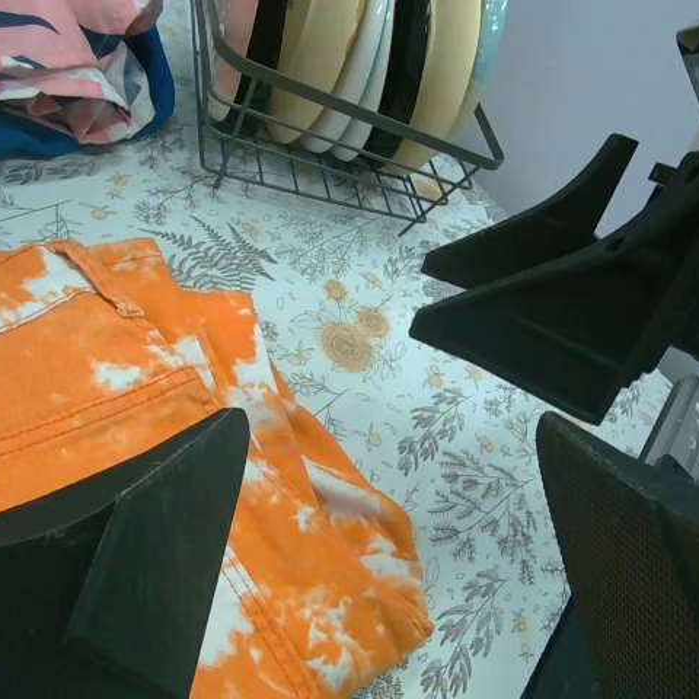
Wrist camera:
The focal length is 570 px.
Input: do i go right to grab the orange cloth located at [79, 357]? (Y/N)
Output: N
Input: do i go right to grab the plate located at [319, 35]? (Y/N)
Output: N
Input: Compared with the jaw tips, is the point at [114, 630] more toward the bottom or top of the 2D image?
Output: bottom
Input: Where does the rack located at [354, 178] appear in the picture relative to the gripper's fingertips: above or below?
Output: above
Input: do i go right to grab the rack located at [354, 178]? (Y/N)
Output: N
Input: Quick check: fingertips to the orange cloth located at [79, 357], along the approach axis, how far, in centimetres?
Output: 8.6 cm
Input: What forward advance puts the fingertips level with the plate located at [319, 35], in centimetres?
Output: 35.4 cm
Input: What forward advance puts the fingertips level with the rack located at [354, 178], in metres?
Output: 0.369 m
